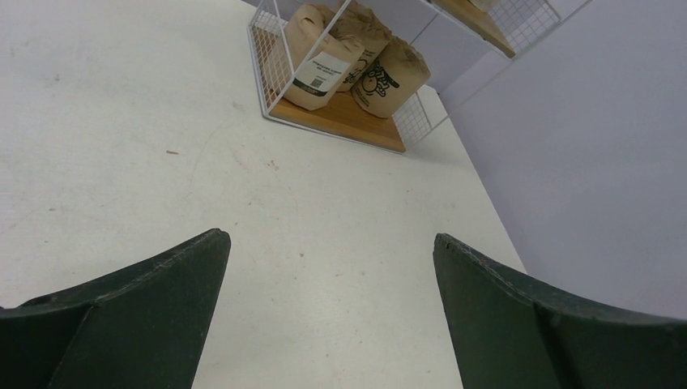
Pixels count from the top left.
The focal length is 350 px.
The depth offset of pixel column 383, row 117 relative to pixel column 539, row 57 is -133 millimetres.
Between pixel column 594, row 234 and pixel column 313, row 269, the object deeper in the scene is pixel column 594, row 234.
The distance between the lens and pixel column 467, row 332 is 109 millimetres.
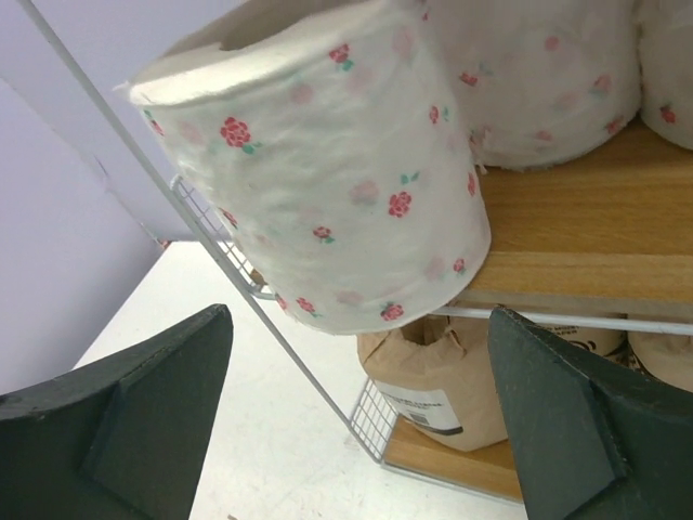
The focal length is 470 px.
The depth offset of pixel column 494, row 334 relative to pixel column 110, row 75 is -441 millimetres.
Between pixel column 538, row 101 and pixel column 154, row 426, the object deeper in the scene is pixel column 538, row 101.
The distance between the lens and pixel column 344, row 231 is 159 millimetres.
